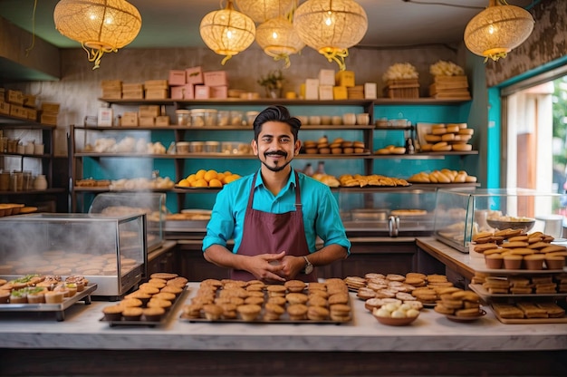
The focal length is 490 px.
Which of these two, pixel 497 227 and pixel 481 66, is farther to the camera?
pixel 481 66

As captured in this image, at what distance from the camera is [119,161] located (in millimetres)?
6586

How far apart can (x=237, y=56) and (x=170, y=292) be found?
4.86 metres

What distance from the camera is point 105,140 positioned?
615 cm

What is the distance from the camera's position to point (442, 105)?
651 centimetres

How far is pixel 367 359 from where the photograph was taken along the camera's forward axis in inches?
74.2

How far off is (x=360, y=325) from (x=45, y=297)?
1277mm

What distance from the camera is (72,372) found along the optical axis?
6.29 feet

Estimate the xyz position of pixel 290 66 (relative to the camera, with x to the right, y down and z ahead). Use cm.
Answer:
(9, -162, 651)

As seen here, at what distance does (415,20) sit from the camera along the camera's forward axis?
549cm

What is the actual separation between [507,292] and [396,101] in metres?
4.34

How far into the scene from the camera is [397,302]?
6.63 ft

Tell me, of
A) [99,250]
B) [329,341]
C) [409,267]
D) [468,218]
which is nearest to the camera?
[329,341]

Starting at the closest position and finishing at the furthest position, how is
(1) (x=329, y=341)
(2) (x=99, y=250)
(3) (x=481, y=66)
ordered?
(1) (x=329, y=341) → (2) (x=99, y=250) → (3) (x=481, y=66)

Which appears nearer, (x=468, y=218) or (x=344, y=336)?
(x=344, y=336)

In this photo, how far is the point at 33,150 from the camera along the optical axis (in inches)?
242

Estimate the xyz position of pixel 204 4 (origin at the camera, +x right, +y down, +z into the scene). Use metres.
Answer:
(-0.80, -1.85, 4.95)

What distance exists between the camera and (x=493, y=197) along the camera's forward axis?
361 centimetres

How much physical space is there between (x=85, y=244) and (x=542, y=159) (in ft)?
14.8

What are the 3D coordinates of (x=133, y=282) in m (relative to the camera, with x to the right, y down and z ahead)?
(-0.81, 0.51, 2.64)

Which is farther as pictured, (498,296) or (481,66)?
(481,66)

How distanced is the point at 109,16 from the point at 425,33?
4300mm

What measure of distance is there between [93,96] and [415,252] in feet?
15.4
